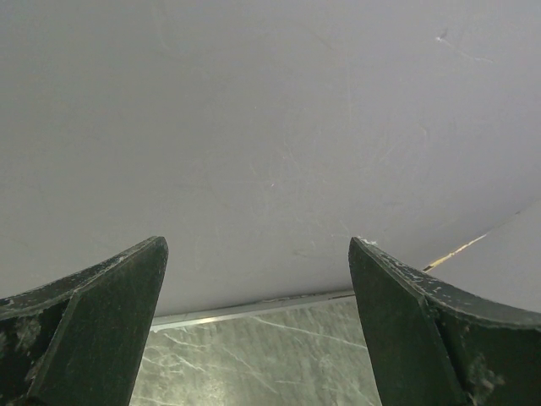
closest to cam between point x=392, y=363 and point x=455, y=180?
The closer one is point x=392, y=363.
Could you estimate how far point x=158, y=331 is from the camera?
The depth is 0.419 m.
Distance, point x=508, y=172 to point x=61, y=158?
roughly 0.448 m
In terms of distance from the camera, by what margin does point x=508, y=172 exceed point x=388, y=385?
0.281 m behind.
